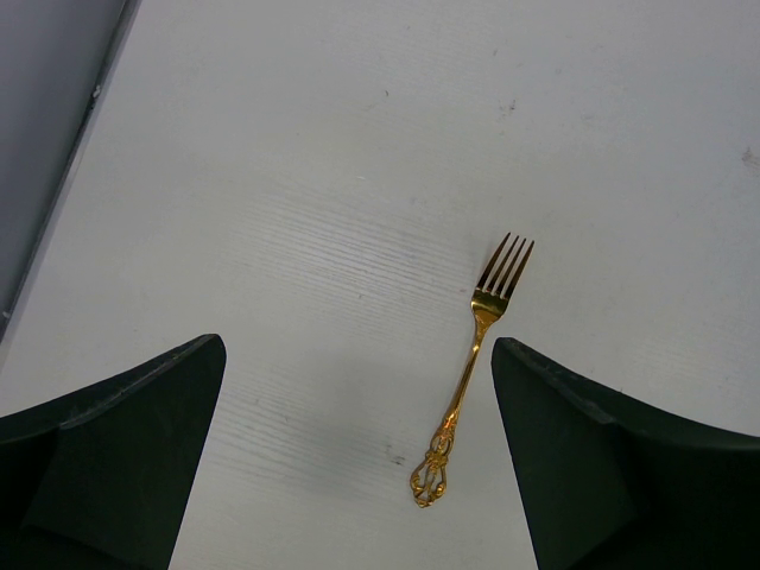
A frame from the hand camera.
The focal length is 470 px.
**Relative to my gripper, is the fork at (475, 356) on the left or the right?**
Right.

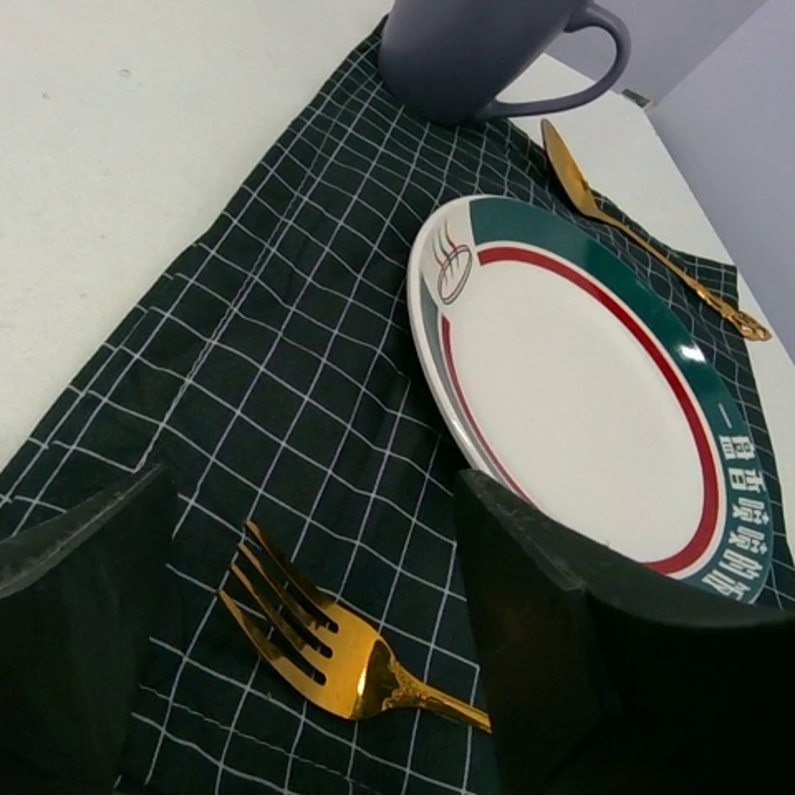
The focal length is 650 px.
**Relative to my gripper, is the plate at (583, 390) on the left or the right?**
Right.

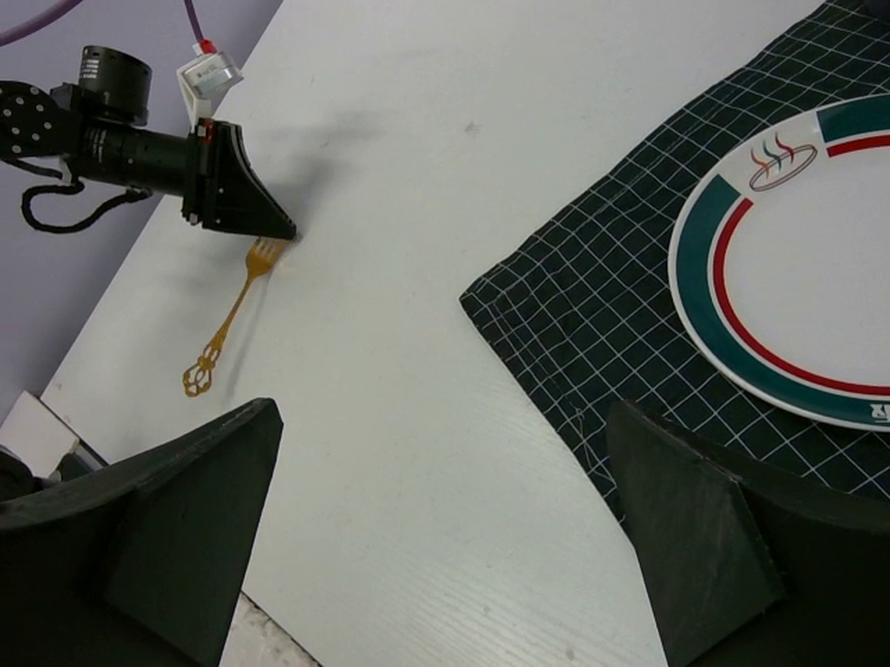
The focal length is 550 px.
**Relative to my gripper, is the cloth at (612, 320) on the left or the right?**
Right.

